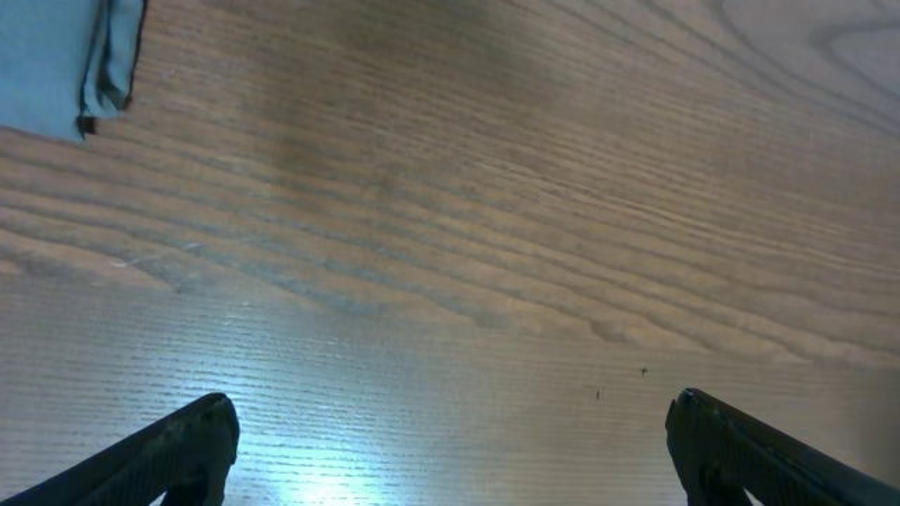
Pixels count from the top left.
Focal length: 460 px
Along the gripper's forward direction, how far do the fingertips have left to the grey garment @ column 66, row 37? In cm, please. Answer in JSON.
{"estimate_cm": 14.5}
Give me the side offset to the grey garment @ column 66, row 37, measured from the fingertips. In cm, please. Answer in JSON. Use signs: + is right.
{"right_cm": -16.6}
